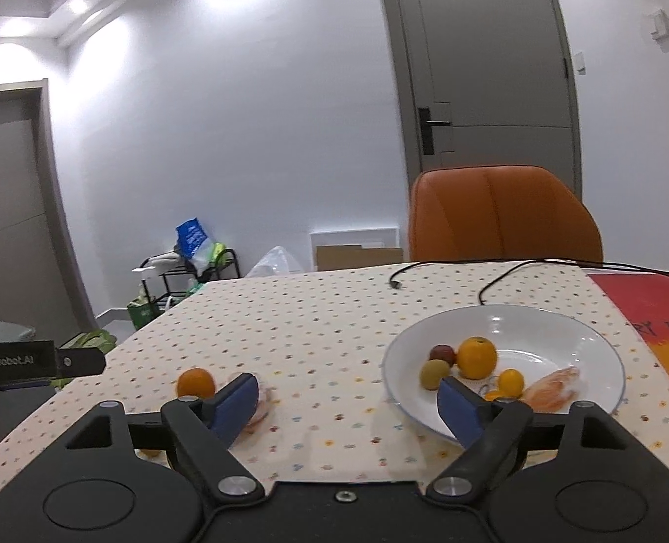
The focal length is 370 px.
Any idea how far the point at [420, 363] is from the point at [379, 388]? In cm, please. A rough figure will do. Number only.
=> 4
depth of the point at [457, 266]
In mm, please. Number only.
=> 605
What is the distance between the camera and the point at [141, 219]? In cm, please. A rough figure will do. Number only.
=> 224
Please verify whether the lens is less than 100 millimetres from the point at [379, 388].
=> no
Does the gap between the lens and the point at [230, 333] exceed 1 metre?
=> no
